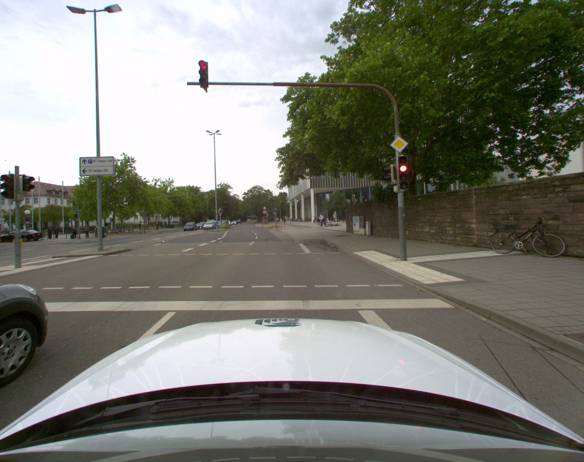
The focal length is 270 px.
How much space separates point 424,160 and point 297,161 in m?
7.60

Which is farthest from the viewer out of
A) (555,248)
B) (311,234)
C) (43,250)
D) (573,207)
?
(311,234)

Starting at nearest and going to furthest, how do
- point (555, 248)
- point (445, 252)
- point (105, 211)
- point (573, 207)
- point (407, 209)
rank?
point (573, 207) → point (555, 248) → point (445, 252) → point (407, 209) → point (105, 211)

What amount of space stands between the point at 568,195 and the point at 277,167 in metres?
14.7

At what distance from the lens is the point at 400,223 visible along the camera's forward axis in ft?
52.7

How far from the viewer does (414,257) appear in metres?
9.76

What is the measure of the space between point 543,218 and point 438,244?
4.01m

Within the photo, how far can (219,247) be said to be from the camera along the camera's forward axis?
1503 cm

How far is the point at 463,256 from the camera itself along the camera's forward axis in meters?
9.17

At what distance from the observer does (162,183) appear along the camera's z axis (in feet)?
222

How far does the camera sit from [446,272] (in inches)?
284

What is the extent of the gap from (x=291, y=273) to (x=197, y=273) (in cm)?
264

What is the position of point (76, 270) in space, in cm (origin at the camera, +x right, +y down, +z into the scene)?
(-676, 121, 819)

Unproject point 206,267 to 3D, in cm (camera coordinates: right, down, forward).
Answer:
(-271, 112, 849)

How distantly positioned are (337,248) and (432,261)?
18.9 ft

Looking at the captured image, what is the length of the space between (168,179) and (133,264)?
219 ft

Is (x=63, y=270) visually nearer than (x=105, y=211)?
Yes

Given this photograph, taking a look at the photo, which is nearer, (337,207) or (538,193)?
(538,193)

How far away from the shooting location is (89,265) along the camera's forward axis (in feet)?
29.9

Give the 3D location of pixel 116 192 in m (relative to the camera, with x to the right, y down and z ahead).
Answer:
(-27.30, -5.90, 40.40)

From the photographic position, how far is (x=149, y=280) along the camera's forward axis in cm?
672

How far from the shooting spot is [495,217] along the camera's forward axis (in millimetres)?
10172

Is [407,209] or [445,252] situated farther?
[407,209]
